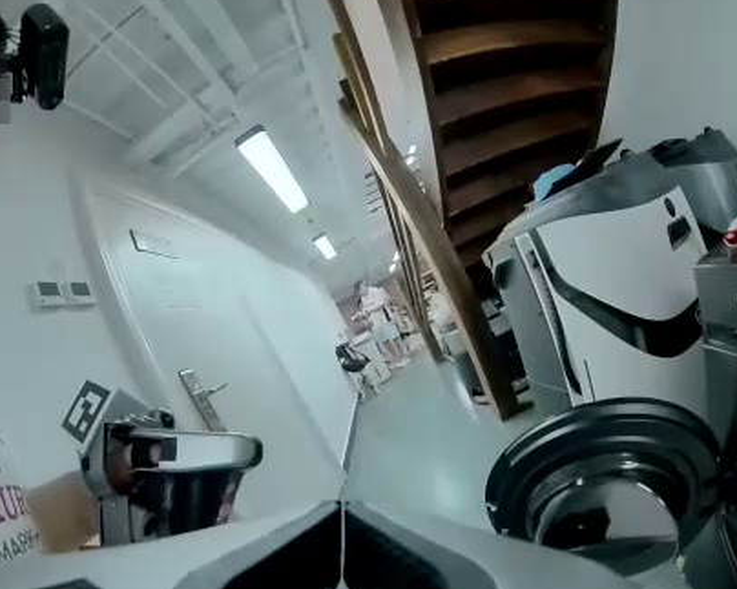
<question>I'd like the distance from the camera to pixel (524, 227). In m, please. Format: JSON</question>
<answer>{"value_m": 0.83}</answer>
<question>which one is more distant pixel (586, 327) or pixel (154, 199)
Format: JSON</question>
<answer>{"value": "pixel (154, 199)"}</answer>
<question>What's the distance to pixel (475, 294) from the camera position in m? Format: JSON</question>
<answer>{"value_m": 1.62}</answer>
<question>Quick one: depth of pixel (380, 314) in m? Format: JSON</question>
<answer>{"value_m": 3.74}</answer>
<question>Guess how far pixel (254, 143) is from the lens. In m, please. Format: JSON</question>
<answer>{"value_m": 1.57}</answer>
